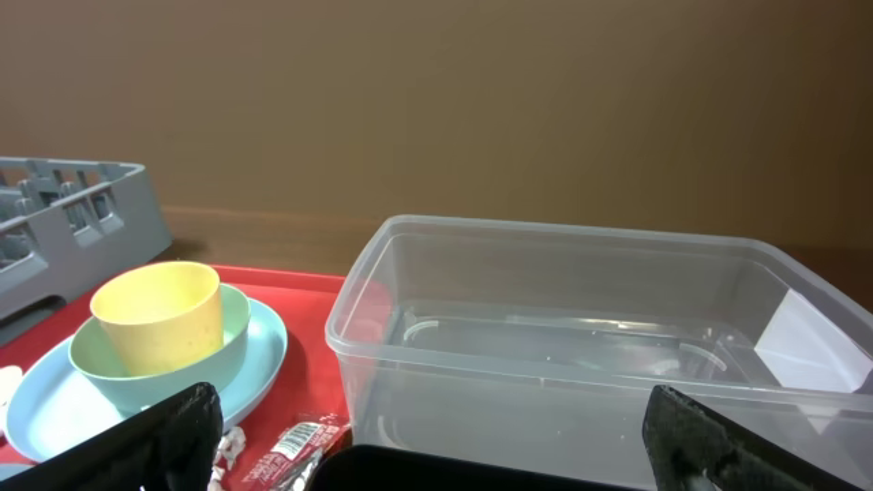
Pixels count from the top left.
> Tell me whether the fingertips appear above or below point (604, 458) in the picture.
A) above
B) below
A
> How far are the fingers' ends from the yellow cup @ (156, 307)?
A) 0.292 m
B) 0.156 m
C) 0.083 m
A
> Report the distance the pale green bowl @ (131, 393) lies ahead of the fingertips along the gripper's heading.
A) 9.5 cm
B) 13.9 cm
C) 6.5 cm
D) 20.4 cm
B
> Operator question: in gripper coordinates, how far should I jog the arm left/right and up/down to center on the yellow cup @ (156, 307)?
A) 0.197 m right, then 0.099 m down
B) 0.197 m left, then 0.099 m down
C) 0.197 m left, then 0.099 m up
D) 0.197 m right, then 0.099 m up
B
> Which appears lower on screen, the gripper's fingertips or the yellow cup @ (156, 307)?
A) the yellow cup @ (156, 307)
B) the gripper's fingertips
B
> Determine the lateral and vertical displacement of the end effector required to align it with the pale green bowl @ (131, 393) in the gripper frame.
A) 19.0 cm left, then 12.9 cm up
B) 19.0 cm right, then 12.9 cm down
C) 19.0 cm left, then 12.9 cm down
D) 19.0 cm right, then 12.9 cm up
C
